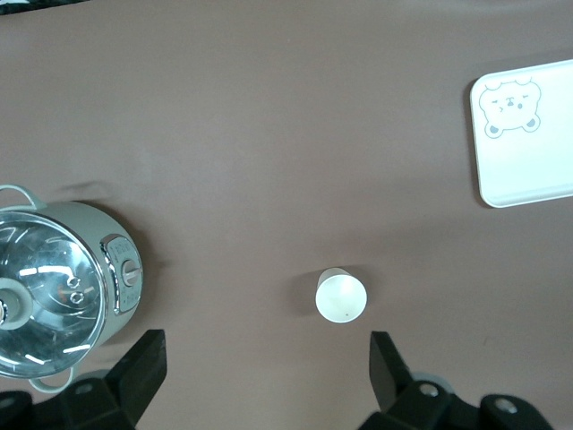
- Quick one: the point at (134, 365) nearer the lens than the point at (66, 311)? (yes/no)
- Yes.
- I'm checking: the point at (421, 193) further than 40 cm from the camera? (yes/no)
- Yes.
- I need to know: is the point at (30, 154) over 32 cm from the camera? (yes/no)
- Yes.
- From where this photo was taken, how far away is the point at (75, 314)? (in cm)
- 54.5 cm.
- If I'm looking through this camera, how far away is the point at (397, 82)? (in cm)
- 57.4 cm.
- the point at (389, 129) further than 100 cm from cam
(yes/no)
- No.
